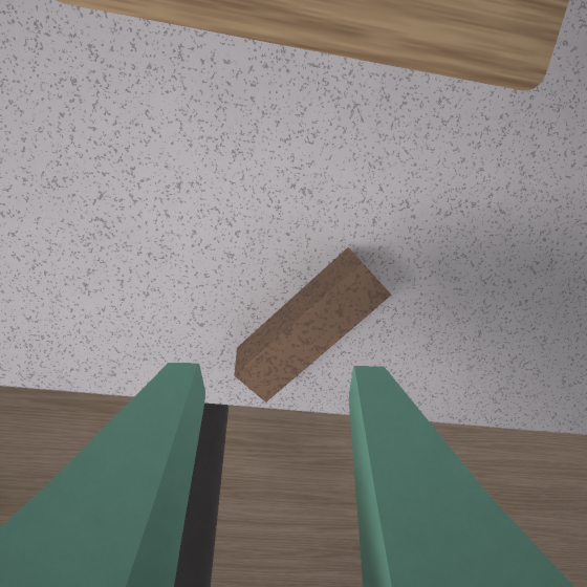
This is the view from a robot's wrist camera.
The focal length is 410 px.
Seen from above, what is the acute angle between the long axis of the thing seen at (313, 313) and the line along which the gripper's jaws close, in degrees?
44 degrees.
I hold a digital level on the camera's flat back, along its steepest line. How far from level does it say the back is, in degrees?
21 degrees.
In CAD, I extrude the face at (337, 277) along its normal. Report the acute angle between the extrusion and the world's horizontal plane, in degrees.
1 degree.
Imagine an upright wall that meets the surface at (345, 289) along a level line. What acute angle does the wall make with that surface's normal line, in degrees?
0 degrees.
